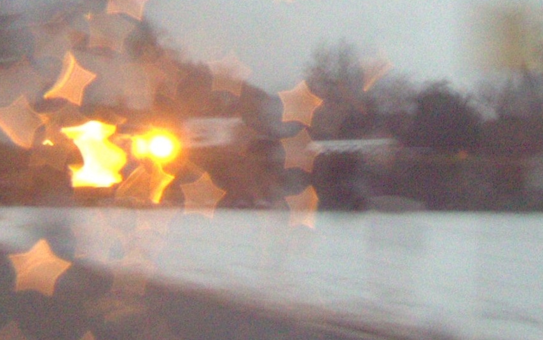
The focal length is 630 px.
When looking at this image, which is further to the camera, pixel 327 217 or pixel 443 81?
pixel 443 81

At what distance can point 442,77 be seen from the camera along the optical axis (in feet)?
114

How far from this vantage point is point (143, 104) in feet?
128

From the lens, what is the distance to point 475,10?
5166 mm

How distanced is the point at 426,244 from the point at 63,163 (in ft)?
45.9

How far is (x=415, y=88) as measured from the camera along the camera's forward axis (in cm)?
3494

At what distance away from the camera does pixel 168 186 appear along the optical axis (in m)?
26.6

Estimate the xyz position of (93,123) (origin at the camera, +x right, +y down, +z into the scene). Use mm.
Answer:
(-8535, -2234, 31588)

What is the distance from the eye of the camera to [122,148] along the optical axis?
3755 cm

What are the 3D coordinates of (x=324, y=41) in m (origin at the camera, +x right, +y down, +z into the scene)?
(4.62, -10.64, 53.61)

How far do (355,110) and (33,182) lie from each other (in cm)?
1936

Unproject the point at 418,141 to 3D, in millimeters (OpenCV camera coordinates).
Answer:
(8186, -1523, 34469)

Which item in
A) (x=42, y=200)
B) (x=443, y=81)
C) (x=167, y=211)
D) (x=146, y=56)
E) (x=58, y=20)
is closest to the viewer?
(x=42, y=200)

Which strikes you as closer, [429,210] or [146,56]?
[429,210]

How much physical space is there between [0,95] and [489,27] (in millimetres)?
30371

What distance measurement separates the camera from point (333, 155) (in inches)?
1072

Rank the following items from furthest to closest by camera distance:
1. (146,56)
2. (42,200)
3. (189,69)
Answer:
1. (189,69)
2. (146,56)
3. (42,200)

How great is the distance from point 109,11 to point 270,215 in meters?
17.9

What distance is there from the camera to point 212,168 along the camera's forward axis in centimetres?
2656

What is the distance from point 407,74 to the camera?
34.9 m

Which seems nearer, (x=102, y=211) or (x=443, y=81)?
(x=102, y=211)

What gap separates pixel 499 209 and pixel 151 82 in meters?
22.5

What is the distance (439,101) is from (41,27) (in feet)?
68.5
